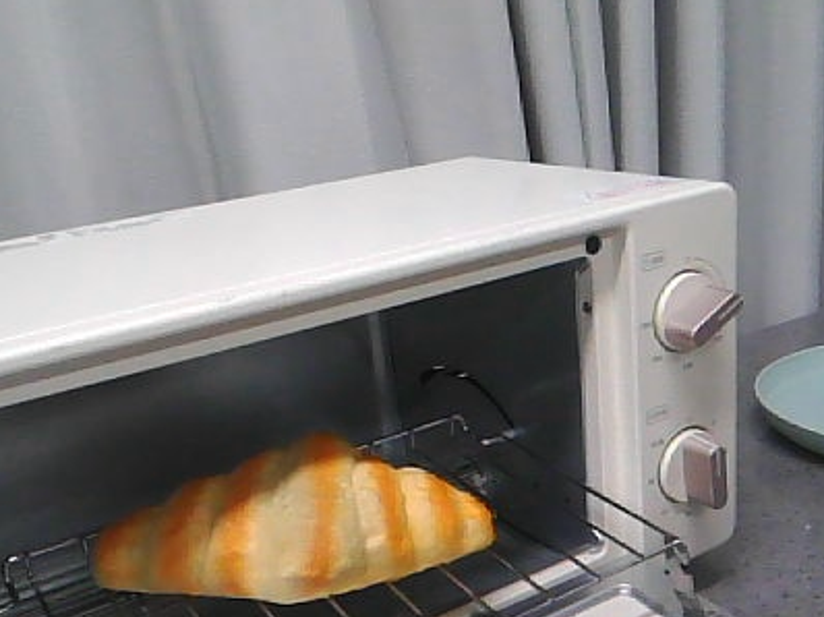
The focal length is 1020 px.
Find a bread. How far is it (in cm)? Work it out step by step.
Pixel: (311, 520)
Opposite edges: (93, 574), (448, 482)
Span in the image = sqrt((448 - 93)**2 + (574 - 482)**2) = 367 px
Actual span ~ 14.5 cm
Depth = focal length * actual span / span in the image = 1020 * 14.5 / 367 = 40.3 cm
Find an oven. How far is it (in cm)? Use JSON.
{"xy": [514, 330], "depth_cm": 49.9}
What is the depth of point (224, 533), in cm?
38.1
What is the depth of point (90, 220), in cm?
58.3
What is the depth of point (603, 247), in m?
0.409
